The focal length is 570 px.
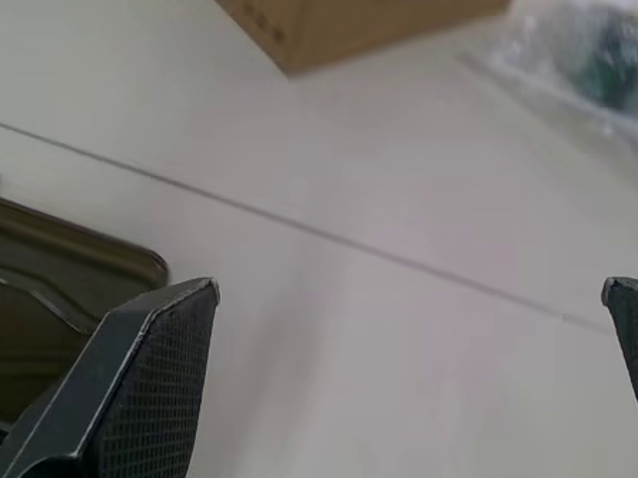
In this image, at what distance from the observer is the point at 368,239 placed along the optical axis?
279mm

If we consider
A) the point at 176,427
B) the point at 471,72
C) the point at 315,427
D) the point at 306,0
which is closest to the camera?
the point at 176,427

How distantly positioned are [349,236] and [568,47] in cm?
22.2

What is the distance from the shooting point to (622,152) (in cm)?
37.9

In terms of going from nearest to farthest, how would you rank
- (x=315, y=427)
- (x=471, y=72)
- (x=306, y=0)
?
(x=315, y=427) < (x=306, y=0) < (x=471, y=72)

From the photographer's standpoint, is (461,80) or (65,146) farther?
(461,80)

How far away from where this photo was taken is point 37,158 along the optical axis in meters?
0.252

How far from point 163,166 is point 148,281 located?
7.0 centimetres

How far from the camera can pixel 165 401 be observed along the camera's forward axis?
0.242ft

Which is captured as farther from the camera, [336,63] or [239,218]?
[336,63]

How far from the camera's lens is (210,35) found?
339mm

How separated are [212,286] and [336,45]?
0.930 ft

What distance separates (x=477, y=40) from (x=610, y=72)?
9.8cm

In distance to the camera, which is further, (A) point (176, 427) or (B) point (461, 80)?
(B) point (461, 80)

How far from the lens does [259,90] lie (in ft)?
1.057

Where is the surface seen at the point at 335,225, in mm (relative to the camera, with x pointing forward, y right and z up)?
(279, 8, 6)

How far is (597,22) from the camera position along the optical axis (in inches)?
14.67

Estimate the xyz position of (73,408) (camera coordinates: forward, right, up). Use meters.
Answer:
(0.060, -0.026, -0.018)

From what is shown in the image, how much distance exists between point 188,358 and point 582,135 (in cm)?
37.2

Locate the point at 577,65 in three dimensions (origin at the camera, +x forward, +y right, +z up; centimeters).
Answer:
(37.4, 17.0, 11.5)

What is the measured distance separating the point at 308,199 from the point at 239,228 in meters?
0.041

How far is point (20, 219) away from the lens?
0.228m

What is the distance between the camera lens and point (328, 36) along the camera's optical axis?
343 millimetres
